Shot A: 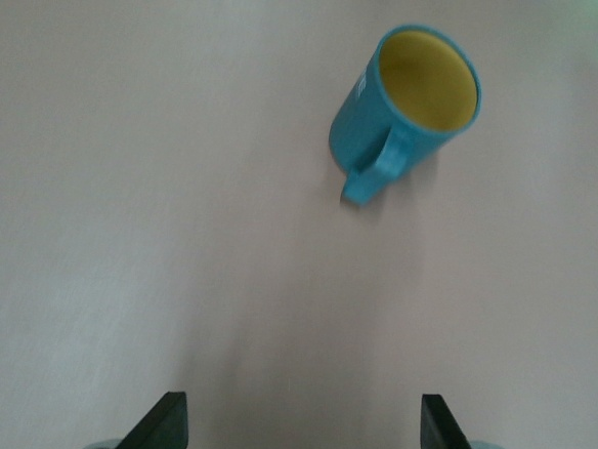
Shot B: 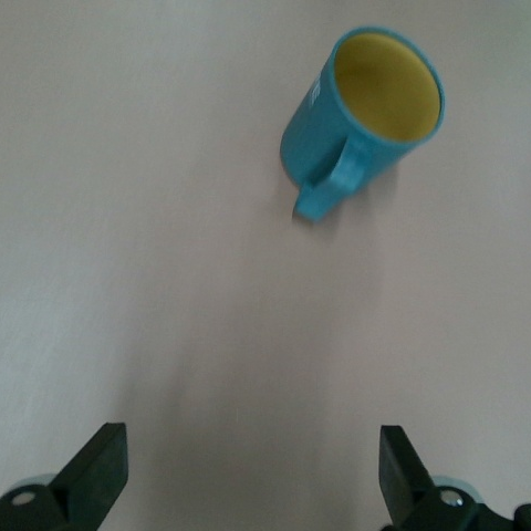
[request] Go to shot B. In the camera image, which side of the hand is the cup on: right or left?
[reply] Right.
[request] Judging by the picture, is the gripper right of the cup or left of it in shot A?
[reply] Left.
